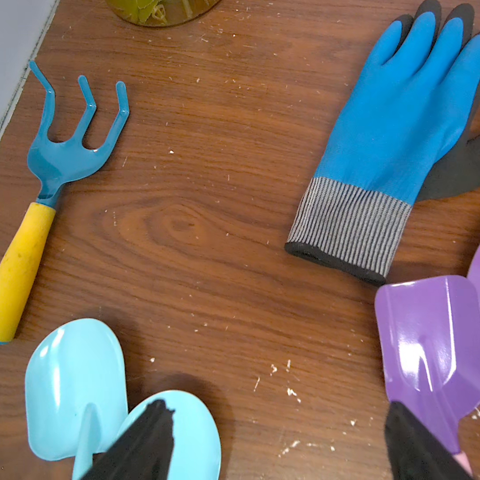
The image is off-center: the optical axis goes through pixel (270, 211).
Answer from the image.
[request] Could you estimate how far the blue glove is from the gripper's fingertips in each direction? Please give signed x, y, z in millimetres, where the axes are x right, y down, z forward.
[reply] 104, -134, 142
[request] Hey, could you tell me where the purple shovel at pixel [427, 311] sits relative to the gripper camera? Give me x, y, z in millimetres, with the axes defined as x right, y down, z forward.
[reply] 103, 48, 198
